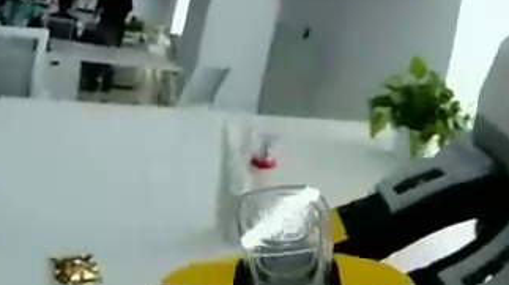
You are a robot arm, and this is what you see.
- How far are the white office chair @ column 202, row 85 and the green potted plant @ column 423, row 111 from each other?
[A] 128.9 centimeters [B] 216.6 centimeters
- [A] 128.9 centimeters
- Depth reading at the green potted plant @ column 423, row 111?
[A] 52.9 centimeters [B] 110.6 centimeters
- [B] 110.6 centimeters
